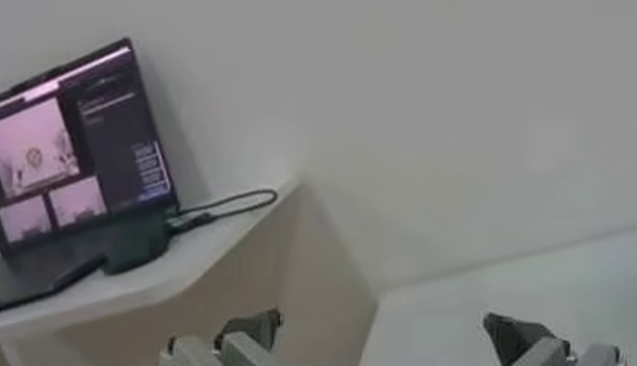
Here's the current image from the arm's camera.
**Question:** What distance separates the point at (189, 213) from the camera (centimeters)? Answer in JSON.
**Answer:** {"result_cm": 69.8}

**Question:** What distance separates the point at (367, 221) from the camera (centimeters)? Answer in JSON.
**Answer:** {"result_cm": 75.4}

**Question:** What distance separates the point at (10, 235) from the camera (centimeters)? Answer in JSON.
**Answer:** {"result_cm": 87.3}

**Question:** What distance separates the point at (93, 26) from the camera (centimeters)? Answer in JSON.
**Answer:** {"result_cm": 79.5}

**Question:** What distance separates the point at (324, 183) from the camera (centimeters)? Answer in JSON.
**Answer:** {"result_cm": 75.8}

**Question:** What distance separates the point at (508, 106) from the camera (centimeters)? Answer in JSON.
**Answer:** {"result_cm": 65.9}

